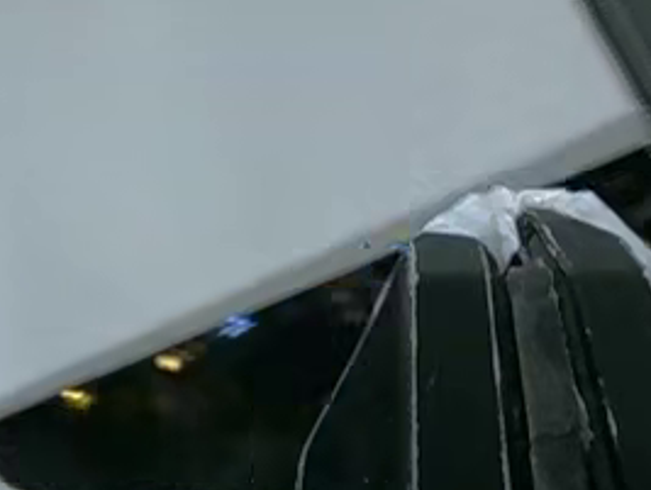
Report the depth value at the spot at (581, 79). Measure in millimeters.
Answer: roughly 737 mm
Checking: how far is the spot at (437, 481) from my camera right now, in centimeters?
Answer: roughly 6.3 cm
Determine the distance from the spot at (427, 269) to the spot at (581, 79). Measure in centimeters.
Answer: roughly 69.5 cm
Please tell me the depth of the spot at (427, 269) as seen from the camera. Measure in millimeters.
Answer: roughly 82 mm
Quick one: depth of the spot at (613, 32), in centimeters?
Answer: roughly 70.4 cm
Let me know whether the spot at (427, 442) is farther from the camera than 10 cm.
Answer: no
